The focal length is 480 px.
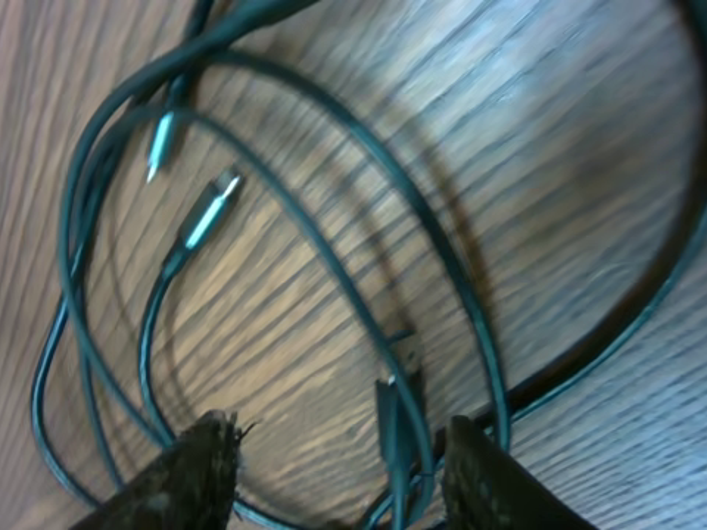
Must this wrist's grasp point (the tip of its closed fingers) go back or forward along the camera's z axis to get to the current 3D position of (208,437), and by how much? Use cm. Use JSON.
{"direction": "back", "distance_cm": 1.7}

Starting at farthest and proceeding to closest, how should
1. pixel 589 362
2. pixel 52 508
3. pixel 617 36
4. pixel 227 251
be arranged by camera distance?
pixel 52 508 → pixel 227 251 → pixel 589 362 → pixel 617 36

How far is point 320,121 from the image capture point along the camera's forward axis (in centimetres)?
13.5

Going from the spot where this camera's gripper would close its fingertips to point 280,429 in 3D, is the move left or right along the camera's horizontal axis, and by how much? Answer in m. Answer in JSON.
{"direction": "left", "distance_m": 0.025}

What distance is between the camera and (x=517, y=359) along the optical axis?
0.132 m

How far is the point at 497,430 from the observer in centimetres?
13.7

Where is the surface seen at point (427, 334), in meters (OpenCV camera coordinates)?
(0.022, 0.021, 0.141)

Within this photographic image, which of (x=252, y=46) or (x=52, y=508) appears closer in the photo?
(x=252, y=46)

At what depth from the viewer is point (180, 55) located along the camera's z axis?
138 millimetres

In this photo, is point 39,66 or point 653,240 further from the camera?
point 39,66

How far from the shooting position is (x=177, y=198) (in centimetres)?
16.4

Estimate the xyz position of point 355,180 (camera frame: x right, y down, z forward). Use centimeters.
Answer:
(0.1, -2.4, 13.6)

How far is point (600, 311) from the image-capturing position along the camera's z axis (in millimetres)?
120

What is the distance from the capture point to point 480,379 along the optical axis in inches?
5.46

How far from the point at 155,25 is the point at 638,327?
0.162 metres

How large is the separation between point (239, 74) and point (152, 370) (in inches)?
4.95

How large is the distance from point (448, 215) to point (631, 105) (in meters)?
0.048

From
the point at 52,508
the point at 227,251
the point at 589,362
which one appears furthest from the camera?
the point at 52,508

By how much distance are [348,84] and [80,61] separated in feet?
0.338

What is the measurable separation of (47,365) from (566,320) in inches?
9.03

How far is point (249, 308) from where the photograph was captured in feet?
0.544

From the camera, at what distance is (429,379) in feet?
0.477

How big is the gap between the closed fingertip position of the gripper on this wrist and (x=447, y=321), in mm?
54

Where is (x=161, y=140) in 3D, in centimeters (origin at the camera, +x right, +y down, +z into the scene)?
(-6.1, -3.9, 15.0)

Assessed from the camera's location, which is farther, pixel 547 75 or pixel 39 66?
pixel 39 66

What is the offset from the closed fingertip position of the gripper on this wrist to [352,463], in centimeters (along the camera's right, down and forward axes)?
(0.1, 3.5, 7.3)

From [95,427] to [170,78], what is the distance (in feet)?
0.556
